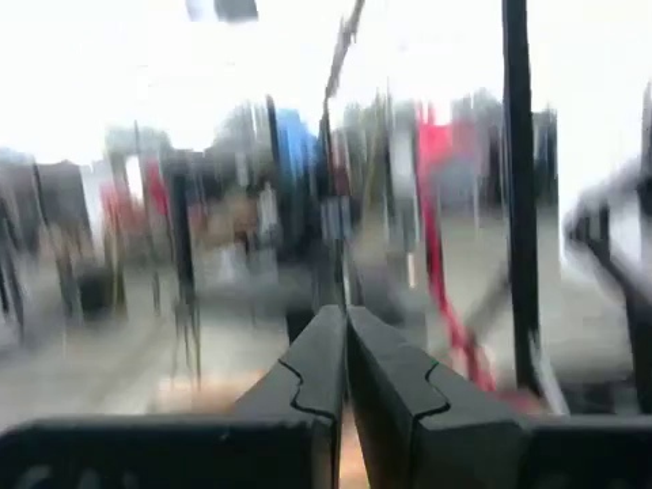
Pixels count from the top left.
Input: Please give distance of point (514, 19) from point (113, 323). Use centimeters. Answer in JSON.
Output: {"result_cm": 409.3}
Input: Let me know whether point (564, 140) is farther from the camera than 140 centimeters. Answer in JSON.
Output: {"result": true}
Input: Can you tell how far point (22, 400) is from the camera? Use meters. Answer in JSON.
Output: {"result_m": 2.766}
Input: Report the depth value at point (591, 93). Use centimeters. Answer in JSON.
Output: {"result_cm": 296.8}
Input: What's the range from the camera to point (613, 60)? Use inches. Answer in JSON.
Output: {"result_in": 113.7}
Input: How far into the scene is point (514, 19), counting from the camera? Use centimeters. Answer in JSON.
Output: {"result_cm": 72.4}
